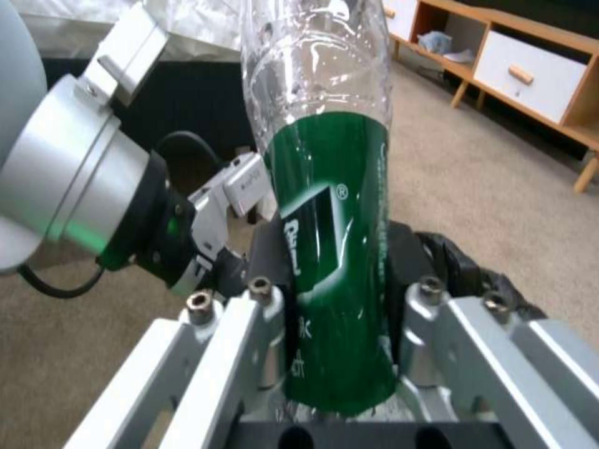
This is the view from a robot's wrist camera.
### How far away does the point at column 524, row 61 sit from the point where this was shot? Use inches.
That's 54.3 in.

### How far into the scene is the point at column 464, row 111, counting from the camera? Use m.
Depth: 1.713 m.

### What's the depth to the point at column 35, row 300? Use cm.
About 59.6 cm.

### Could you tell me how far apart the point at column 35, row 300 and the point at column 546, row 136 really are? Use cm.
Roughly 214.9 cm.

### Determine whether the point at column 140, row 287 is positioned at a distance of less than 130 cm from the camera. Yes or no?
yes

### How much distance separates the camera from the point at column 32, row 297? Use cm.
I'd estimate 59.9 cm.

